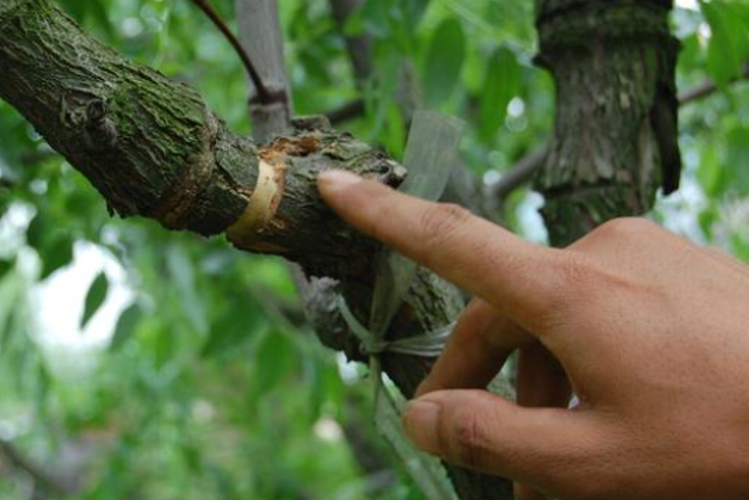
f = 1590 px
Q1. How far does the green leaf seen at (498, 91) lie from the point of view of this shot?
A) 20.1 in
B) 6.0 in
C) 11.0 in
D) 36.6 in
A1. D) 36.6 in

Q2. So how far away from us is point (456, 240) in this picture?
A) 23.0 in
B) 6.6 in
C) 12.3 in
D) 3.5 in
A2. A) 23.0 in

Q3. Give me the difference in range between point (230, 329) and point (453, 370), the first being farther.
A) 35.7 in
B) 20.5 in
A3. B) 20.5 in

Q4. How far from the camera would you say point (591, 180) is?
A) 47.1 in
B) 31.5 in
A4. B) 31.5 in

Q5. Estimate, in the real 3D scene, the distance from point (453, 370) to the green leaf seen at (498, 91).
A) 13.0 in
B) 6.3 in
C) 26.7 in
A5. A) 13.0 in

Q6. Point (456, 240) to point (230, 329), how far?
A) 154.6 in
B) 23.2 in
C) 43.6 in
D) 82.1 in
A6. B) 23.2 in

